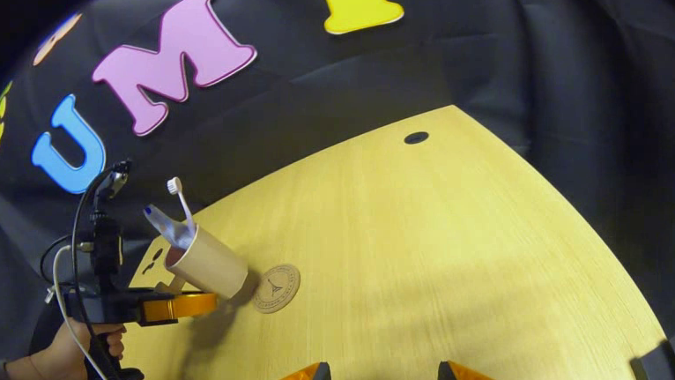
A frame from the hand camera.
Depth check: is the spot at pixel (392,183) in front of the coaster at (277,286) from the camera's point of view? Answer: no
what depth is the spot at pixel (471,65) at
Give it in cm. Answer: 58.1 cm
Estimate how far from the lens the spot at pixel (574,234) is. Give it in cm. Answer: 23.1 cm
between the spot at pixel (257,325) and the spot at pixel (569,116) which is further from camera Answer: the spot at pixel (569,116)
